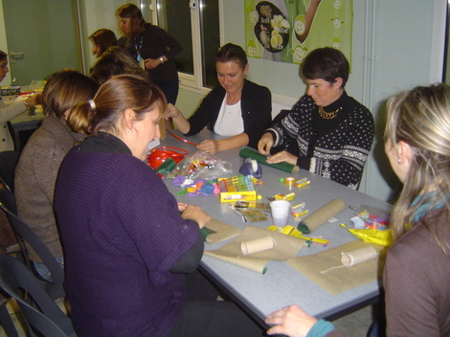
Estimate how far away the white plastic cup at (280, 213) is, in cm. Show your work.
Edge pixels: (280, 200), (280, 227)
Actual span ≈ 10.2 cm
Span in pixels = 227 − 200 = 27 px
Focal length ≈ 410 px
Distance from the camera = focal length × actual span / span in pixels = 410 × 10.2 / 27 = 154.9 cm
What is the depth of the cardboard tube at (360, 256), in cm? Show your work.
Edge pixels: (341, 261), (378, 251)
Actual span ≈ 12.3 cm
Span in pixels = √((378 − 341)² + (261 − 251)²) = 38 px
Distance from the camera = focal length × actual span / span in pixels = 410 × 12.3 / 38 = 132.7 cm
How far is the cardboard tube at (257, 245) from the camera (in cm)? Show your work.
Edge pixels: (240, 249), (274, 241)
Actual span ≈ 11.6 cm
Span in pixels = √((274 − 240)² + (249 − 241)²) = 35 px
Distance from the camera = focal length × actual span / span in pixels = 410 × 11.6 / 35 = 135.9 cm
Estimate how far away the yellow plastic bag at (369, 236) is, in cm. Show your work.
Edge pixels: (341, 226), (391, 233)
Actual span ≈ 17.5 cm
Span in pixels = √((391 − 341)² + (233 − 226)²) = 50 px
Distance from the camera = focal length × actual span / span in pixels = 410 × 17.5 / 50 = 143.5 cm
